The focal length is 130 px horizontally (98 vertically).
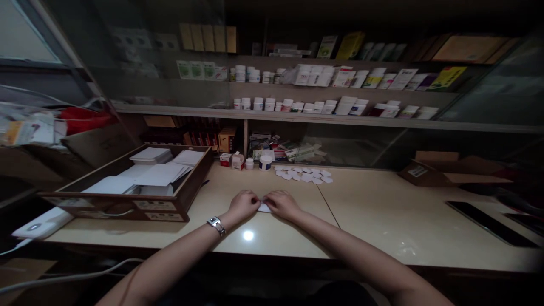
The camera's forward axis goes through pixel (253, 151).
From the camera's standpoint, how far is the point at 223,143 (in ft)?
2.287

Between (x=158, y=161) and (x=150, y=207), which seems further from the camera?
(x=158, y=161)

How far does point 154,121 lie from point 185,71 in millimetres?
328

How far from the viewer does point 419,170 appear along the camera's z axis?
558 millimetres

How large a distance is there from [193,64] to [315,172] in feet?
2.427

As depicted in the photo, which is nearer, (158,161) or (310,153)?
(158,161)

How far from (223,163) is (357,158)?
27.79 inches

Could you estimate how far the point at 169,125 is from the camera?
0.637m

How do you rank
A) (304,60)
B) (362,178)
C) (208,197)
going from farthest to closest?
(362,178) > (304,60) > (208,197)

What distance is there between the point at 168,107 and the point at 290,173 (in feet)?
1.936

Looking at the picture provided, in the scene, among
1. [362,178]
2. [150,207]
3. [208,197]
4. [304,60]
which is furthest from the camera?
[362,178]

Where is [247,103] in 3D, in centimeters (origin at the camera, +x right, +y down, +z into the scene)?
(-2.2, -23.8, 49.8)

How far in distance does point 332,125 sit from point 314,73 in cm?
58.9

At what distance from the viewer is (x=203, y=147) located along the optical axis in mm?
603

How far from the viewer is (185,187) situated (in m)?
0.370

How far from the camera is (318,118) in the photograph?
19.24 inches

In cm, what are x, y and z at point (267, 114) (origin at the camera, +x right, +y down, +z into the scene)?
(5.1, -18.0, 49.1)

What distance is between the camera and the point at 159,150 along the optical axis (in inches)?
22.63

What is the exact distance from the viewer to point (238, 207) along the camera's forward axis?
14.92 inches

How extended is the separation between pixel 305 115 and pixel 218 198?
49.8 centimetres

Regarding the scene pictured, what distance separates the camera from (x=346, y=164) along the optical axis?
2.201ft

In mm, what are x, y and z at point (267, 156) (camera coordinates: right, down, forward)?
(61, 29, 573)

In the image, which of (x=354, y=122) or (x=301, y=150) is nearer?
(x=354, y=122)
